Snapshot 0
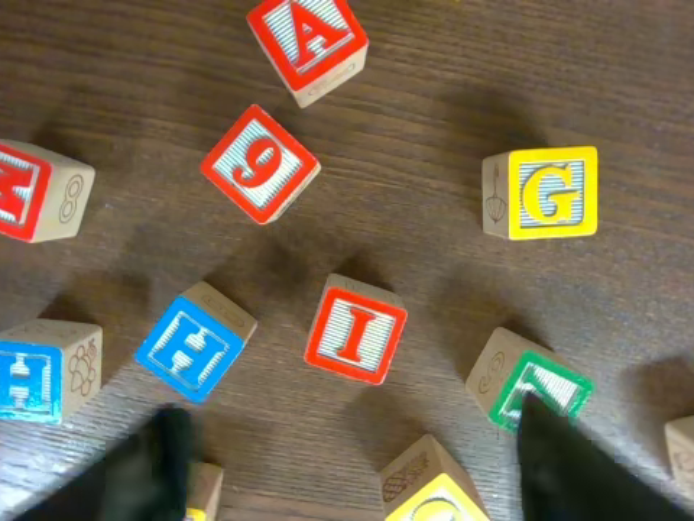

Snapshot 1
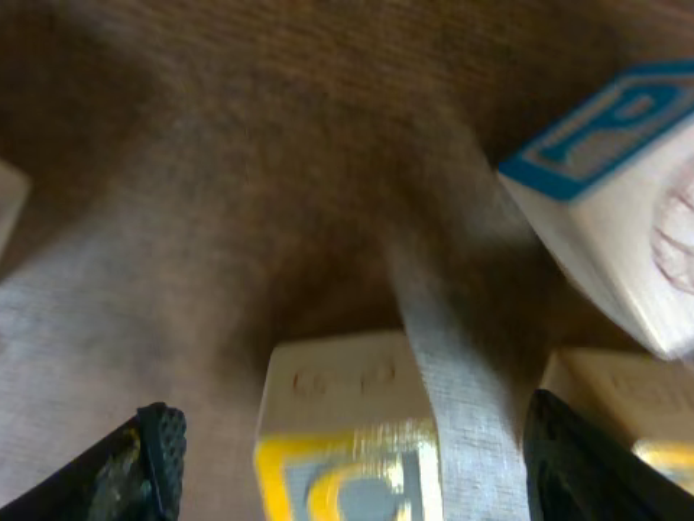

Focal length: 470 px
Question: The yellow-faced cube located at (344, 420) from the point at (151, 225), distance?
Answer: about 0.057 m

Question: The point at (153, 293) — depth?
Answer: about 0.102 m

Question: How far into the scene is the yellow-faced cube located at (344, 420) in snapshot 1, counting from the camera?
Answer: about 0.079 m

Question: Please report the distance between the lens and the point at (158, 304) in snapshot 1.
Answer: about 0.103 m

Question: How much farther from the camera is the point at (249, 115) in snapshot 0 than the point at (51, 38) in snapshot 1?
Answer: 0.077 m

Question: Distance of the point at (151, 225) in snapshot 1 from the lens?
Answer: about 0.098 m

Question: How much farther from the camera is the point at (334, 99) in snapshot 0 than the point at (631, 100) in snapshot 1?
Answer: 0.115 m

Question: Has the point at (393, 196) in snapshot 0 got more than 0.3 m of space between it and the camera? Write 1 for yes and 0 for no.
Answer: 0

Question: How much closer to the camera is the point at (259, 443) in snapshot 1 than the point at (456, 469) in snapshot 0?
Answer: 0.115 m

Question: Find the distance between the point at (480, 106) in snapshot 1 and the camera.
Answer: about 0.091 m

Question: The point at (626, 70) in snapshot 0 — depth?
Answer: about 0.192 m

